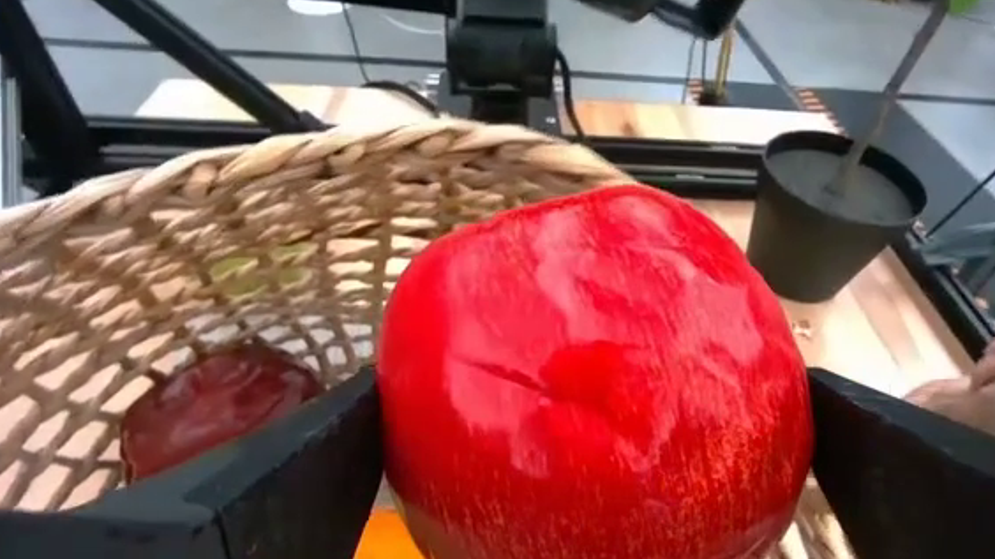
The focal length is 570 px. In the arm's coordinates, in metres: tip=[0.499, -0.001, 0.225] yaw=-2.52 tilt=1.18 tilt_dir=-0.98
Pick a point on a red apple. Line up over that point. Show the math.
Red apple: pixel (595, 408)
Spot straight below the gripper: (603, 387)
Offset right in the picture ≈ -0.005 m
Offset up in the picture ≈ -0.020 m
Picture right, in the arm's axes = (cos(yaw), sin(yaw)) = (cos(-2.52), sin(-2.52)) = (-0.813, -0.582)
Picture up, in the arm's axes = (-sin(yaw), cos(yaw)) = (0.582, -0.813)
Move = offset right × picture right + offset up × picture up = -0.005 × (-0.813, -0.582) + (-0.020) × (0.582, -0.813) = (-0.008, 0.019) m
Goal = tip + move = (0.499, -0.001) + (-0.008, 0.019) = (0.491, 0.018) m
Distance to move = √((-0.008)² + 0.019²) = 0.021 m
Lined up before the move (within 0.02 m)? 0.021 ≥ 0.02, so no
